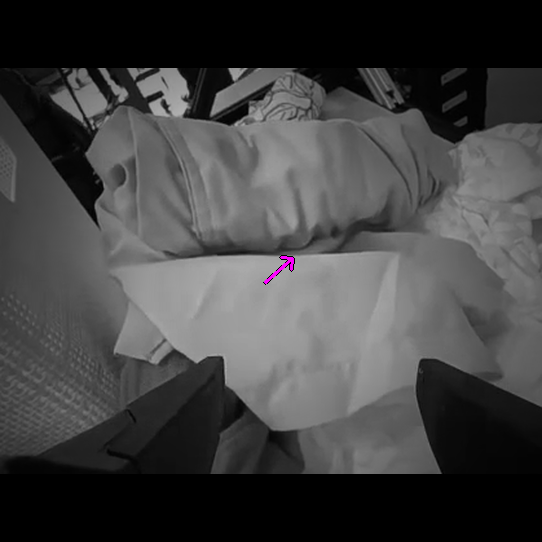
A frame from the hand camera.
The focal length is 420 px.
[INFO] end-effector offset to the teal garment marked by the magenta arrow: Left: 0.006 metres; up: 0.003 metres; forward: 0.107 metres.
